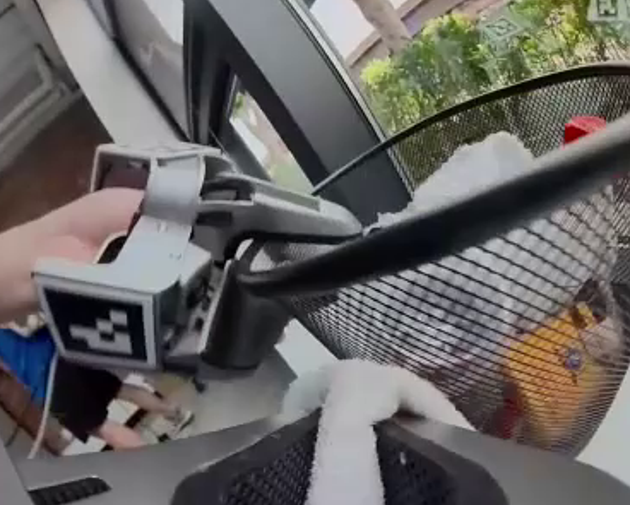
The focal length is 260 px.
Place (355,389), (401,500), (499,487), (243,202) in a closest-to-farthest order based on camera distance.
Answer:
(499,487) < (401,500) < (355,389) < (243,202)

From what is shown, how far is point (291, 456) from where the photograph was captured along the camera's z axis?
0.222ft

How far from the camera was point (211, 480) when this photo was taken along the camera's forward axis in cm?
4.9

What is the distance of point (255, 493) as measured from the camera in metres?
0.054

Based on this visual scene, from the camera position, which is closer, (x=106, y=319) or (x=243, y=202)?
(x=106, y=319)

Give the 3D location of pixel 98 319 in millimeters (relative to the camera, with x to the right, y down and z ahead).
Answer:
(-92, 26, 90)

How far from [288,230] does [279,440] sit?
0.371 feet

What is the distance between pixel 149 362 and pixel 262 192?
111mm

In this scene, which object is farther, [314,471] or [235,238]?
[235,238]

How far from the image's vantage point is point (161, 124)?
36.79 inches

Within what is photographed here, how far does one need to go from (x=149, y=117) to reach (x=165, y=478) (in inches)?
48.43

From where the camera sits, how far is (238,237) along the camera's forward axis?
0.152 meters

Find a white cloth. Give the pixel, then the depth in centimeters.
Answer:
(341, 449), 7.4 centimeters

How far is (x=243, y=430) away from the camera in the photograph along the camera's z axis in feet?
0.248

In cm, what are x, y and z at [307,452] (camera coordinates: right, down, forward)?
(-0.4, 7.0, 7.5)

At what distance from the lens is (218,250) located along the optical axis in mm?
153

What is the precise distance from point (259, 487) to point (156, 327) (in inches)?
3.01

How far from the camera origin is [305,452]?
7.5cm
